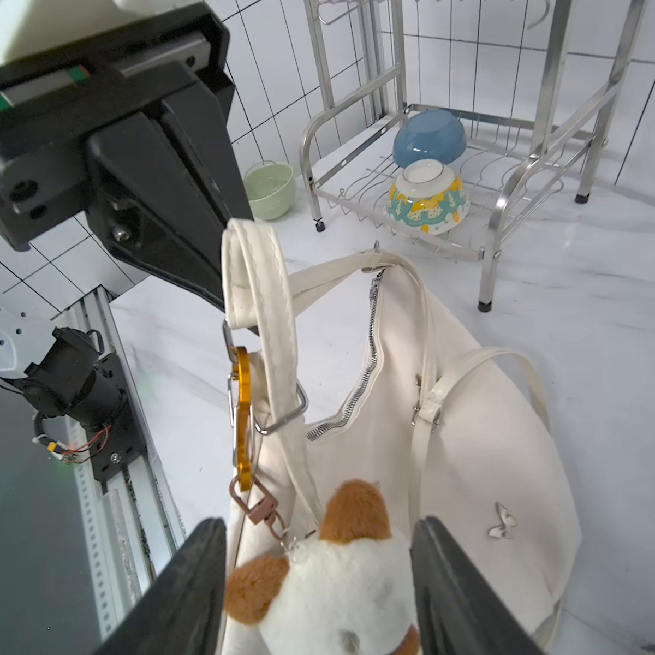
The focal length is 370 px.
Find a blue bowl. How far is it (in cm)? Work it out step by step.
Location: (429, 137)
Edges: (394, 141), (464, 134)
Apparent span = √((464 - 394)² + (141 - 134)²) = 70 px
Real span ≈ 10.5 cm
Distance from the camera = focal length · real span / apparent span = 370 · 10.5 / 70 = 55.5 cm
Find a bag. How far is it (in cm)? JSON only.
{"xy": [436, 430], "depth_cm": 25.1}
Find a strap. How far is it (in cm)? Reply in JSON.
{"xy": [480, 356], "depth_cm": 24.0}
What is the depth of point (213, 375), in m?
0.53
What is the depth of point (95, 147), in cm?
10.8
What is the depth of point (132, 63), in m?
0.12
